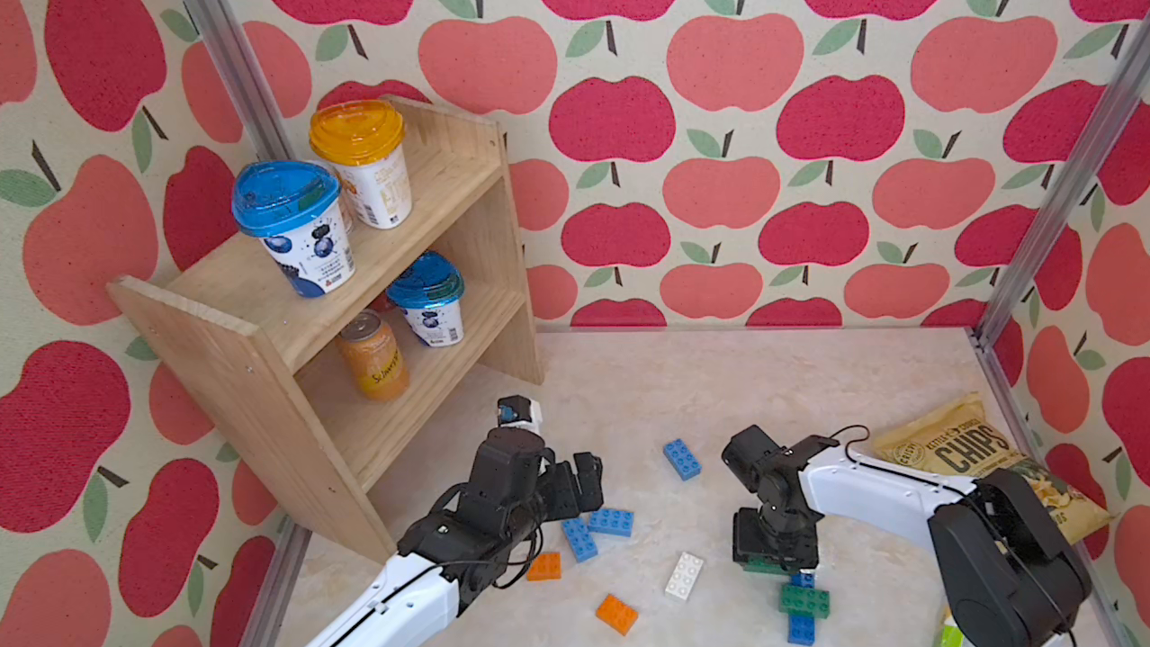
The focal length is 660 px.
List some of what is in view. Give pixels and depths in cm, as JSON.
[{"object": "white lego brick", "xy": [682, 583], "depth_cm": 90.4}, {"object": "blue lid yogurt cup", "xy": [301, 220], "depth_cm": 59.7}, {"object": "small blue lid cup", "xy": [428, 291], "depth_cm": 84.9}, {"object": "wooden shelf unit", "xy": [345, 399], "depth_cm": 85.8}, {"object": "orange lid yogurt cup", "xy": [362, 136], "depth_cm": 66.3}, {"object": "orange drink can", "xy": [375, 359], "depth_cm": 79.9}]
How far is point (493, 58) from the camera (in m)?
0.899
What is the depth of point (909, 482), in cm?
59.0
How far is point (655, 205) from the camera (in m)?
1.080
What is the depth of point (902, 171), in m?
1.032
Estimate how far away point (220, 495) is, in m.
0.865
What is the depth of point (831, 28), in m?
0.884
